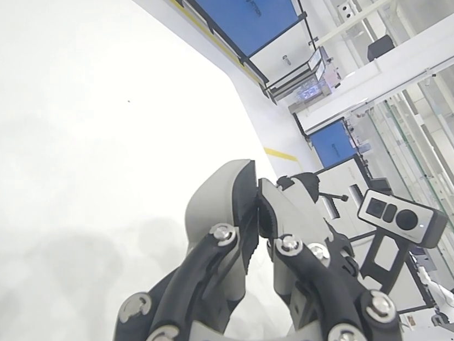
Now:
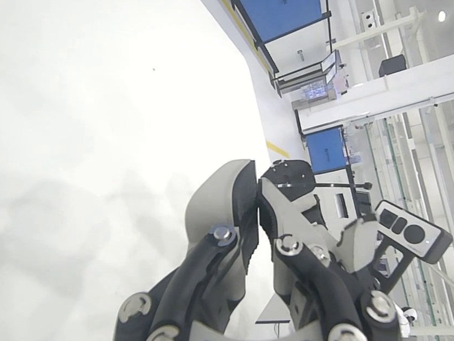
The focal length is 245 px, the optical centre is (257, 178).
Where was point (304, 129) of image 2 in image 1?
[306, 130]
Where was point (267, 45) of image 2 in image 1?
[252, 58]
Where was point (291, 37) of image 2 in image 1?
[273, 45]
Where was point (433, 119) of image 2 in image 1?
[436, 90]
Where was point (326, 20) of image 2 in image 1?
[303, 21]
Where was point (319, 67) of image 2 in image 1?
[307, 67]
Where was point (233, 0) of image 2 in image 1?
[210, 25]
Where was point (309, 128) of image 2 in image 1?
[311, 127]
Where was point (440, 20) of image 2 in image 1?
out of view
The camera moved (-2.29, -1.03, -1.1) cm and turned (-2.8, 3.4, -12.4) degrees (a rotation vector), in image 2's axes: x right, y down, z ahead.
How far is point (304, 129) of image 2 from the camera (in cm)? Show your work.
Match in image 1: (306, 130)
Lens distortion: small
With the camera's turn undone = (306, 130) rotated by (2.8, -3.4, 12.4) degrees = (302, 128)
Parallax in x = 302 − 304 = -2 px, too small to triangulate
Estimated depth ≈ 444.1 cm
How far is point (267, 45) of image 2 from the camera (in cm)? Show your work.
Match in image 1: (252, 58)
Lens distortion: small
With the camera's turn undone = (252, 58) rotated by (2.8, -3.4, 12.4) degrees = (265, 43)
Parallax in x = 265 − 267 = -2 px, too small to triangulate
Estimated depth ≈ 309.6 cm
